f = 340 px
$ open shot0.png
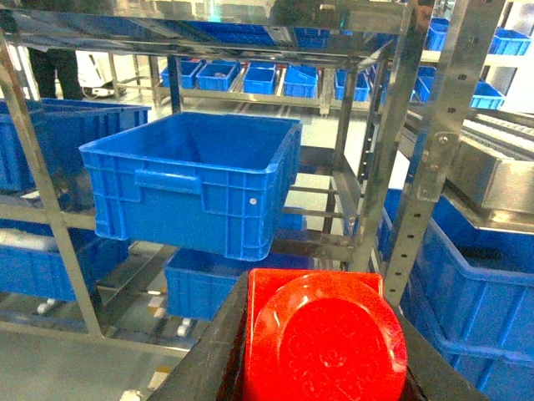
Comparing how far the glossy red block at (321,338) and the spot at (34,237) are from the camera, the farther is the spot at (34,237).
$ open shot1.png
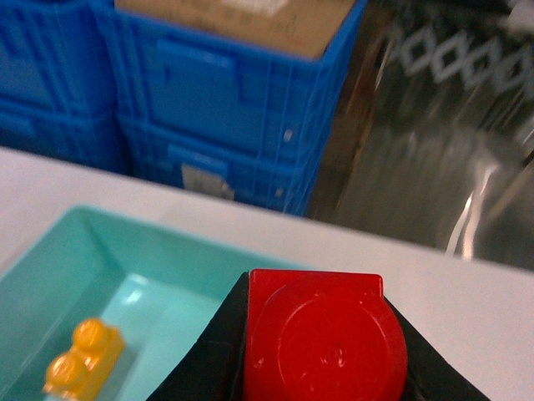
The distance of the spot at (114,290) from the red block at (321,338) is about 0.377 metres.
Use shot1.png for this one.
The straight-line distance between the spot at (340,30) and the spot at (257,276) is 0.496 metres.
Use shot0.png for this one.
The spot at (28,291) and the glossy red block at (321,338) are 1.263 metres apart.
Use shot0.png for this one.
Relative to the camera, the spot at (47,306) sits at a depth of 1.026 metres.
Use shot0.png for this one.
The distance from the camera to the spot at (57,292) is 1.026 metres.
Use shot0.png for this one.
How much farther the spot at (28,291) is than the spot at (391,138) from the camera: 0.508 metres.
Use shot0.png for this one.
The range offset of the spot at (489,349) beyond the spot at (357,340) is 0.579 metres.
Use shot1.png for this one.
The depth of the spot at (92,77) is 0.485 metres.
